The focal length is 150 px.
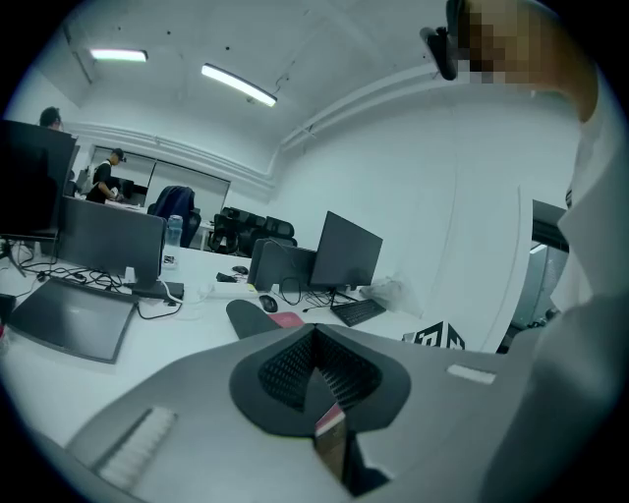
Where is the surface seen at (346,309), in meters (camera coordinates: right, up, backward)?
(0.167, -0.297, -0.706)

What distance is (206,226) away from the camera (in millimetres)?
2342

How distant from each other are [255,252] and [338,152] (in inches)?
80.15

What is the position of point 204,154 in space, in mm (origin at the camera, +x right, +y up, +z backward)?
(-1970, 1759, -2054)

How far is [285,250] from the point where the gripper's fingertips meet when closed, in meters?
0.59

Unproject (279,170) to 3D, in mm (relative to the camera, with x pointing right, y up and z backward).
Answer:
(-788, 1897, -3181)

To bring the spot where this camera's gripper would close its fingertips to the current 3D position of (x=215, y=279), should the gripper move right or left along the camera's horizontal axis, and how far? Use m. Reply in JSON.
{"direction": "left", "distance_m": 0.485}

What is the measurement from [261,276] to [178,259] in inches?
16.69

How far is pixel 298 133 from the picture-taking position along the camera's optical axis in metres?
2.22

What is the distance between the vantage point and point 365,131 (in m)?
1.60

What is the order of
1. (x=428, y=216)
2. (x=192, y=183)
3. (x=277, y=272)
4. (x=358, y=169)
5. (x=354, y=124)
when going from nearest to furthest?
(x=277, y=272)
(x=428, y=216)
(x=358, y=169)
(x=354, y=124)
(x=192, y=183)

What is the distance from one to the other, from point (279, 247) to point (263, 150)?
3.19 metres

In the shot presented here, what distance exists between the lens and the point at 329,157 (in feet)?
6.73

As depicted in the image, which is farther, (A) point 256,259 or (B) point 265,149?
(B) point 265,149

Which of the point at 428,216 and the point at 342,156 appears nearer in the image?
the point at 428,216

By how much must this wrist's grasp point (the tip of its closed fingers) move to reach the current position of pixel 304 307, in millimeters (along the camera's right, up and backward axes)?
(-51, -214, -558)

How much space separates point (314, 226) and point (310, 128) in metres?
1.82

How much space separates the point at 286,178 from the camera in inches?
118.46

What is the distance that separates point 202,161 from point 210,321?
3.42 metres

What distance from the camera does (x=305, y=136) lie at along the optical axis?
2260 mm

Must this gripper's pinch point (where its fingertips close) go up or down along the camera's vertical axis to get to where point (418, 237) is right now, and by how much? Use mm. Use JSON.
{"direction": "up", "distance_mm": 163}

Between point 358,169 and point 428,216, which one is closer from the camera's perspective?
point 428,216

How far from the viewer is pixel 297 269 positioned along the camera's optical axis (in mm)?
750

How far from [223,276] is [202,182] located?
10.632 feet

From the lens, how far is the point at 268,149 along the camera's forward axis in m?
2.84

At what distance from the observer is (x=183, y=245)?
3.305 ft

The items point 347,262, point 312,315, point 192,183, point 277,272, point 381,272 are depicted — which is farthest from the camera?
point 192,183
